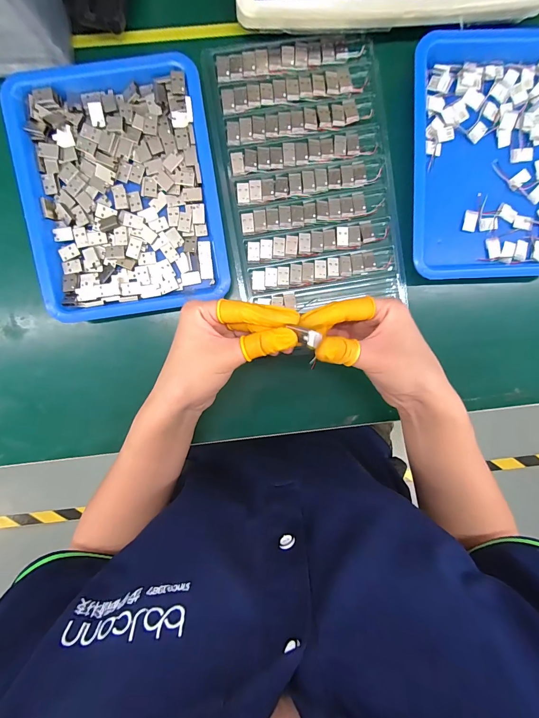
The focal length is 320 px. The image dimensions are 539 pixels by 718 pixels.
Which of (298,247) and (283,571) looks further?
(298,247)

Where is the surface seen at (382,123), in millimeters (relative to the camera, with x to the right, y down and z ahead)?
(110, -231, 315)

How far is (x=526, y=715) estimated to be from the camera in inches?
5.72

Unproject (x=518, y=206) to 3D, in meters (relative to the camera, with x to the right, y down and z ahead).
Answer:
(0.250, -0.153, 0.323)

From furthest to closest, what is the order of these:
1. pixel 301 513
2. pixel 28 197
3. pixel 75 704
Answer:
pixel 28 197 > pixel 301 513 > pixel 75 704

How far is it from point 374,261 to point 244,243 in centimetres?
13.1

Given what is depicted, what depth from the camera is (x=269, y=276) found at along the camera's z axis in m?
0.32

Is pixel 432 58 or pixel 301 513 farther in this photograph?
pixel 432 58

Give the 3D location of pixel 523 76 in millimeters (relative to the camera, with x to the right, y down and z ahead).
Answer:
(245, -272, 309)

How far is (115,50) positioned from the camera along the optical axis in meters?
0.31

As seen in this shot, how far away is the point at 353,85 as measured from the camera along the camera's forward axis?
1.000 ft

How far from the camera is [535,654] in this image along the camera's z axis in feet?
0.56

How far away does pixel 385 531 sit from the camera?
0.22 meters

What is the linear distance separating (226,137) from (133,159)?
90 mm

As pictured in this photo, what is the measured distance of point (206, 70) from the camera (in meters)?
0.30

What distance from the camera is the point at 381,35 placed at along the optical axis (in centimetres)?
29.6

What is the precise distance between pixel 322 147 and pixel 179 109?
13.6cm

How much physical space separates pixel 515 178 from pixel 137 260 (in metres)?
0.38

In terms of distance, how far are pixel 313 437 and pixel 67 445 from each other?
0.26 meters

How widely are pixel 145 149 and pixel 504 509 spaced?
48.1cm

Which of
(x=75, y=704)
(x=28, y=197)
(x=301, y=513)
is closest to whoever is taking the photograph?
(x=75, y=704)

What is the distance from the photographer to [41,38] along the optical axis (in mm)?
264
